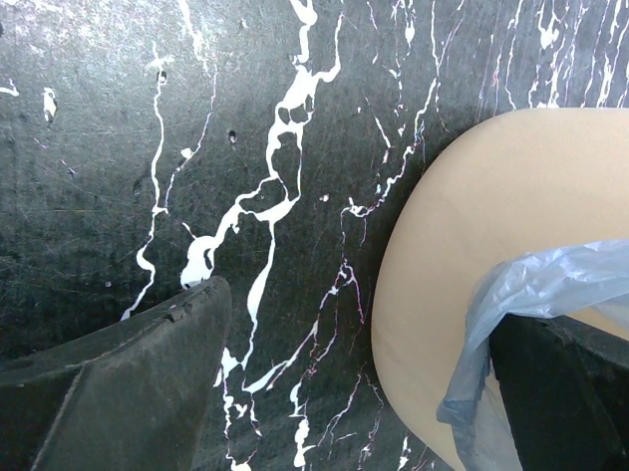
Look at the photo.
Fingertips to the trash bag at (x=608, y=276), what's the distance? roughly 7.8 cm
